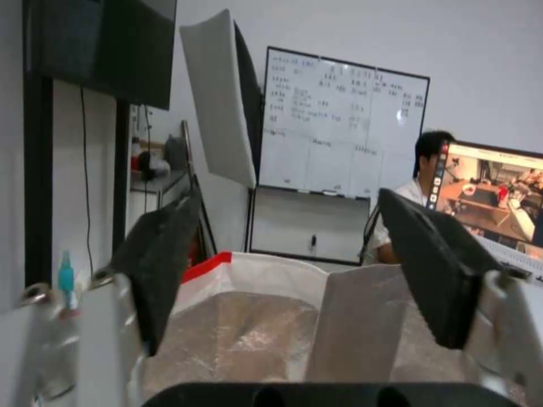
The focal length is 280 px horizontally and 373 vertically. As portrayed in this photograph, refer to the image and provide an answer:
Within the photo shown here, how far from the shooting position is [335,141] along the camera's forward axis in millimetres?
2798

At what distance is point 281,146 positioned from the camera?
2745mm

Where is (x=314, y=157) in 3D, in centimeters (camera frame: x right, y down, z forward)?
(43.1, -35.0, 280.4)

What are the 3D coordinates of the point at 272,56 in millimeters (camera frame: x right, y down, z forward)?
(5, -1040, 2578)

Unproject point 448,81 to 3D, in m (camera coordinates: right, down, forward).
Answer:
(1.800, -0.944, 2.794)

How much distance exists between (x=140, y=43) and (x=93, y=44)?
315mm

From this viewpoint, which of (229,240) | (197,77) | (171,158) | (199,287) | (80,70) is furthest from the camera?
(229,240)

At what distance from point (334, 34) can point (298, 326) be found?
2742mm

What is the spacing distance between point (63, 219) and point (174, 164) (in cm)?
158.3

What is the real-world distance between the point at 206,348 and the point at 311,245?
292.1 centimetres

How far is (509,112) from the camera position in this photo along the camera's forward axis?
9.467ft

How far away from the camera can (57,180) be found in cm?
86.4

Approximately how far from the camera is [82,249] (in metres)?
1.044

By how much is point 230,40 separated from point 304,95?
143.0cm

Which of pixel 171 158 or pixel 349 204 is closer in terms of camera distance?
pixel 171 158

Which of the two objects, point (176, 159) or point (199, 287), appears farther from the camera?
point (176, 159)

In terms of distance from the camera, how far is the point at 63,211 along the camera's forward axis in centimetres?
90.9

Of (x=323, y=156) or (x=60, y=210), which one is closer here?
(x=60, y=210)

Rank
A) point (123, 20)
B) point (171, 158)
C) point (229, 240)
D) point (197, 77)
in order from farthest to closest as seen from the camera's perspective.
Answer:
point (229, 240) > point (171, 158) > point (197, 77) > point (123, 20)

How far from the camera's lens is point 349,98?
107.49 inches

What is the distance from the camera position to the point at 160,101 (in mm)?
1311

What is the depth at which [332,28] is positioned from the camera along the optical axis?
263.3 centimetres

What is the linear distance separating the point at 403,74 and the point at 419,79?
18.9 centimetres
